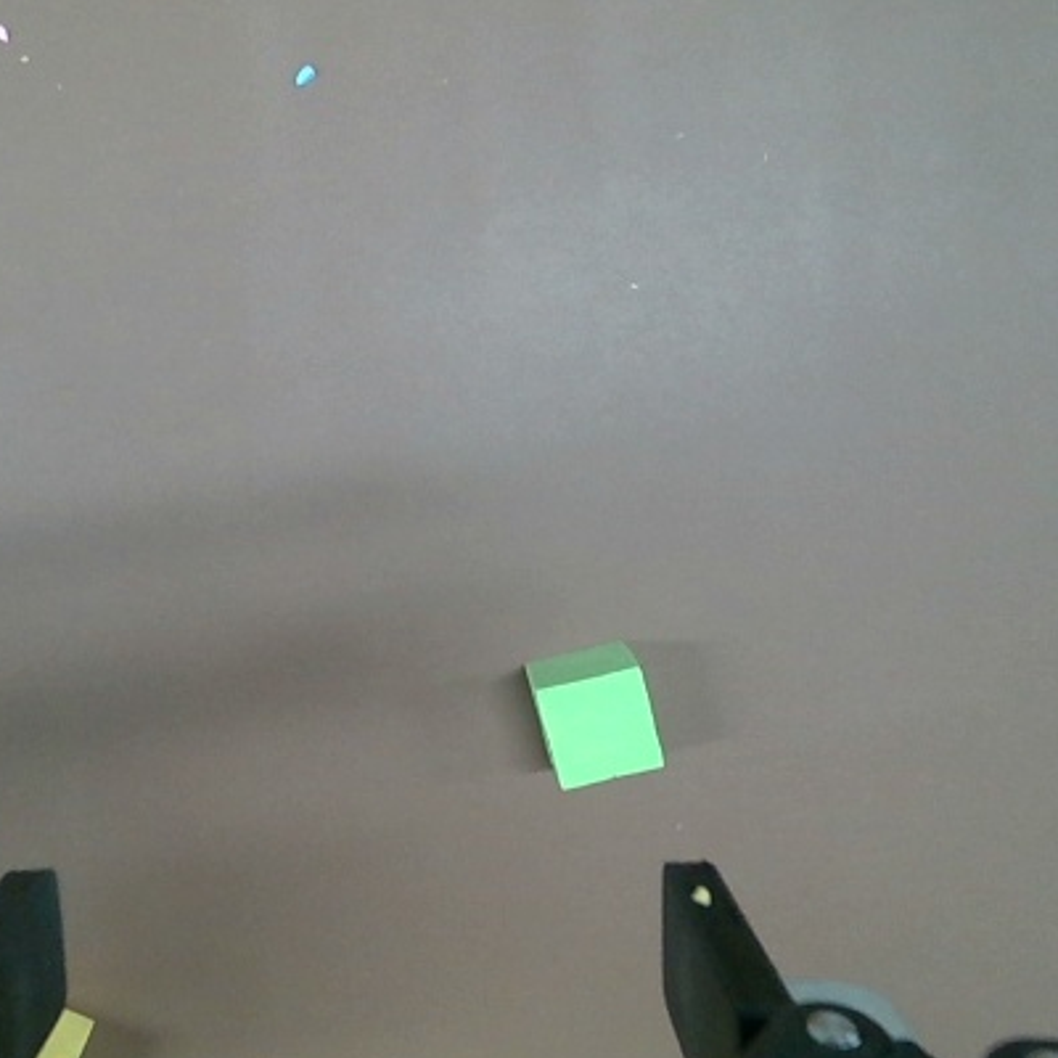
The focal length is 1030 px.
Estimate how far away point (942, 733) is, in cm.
61.6
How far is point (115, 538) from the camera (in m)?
0.615
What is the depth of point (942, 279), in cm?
58.2
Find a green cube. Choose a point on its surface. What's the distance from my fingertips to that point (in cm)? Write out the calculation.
Where the fingertips would meet: at (364, 879), depth ≈ 16.4 cm
Green cube: at (593, 699), depth ≈ 56.2 cm
Ahead = object depth − fingertip depth = 56.2 − 16.4 = 39.8 cm
Right of the fingertips ≈ 10.0 cm
Down from the fingertips ≈ 4.6 cm
Distance = √(ahead² + right² + down²) = √(39.8² + 10.0² + 4.6²) = 41.3 cm
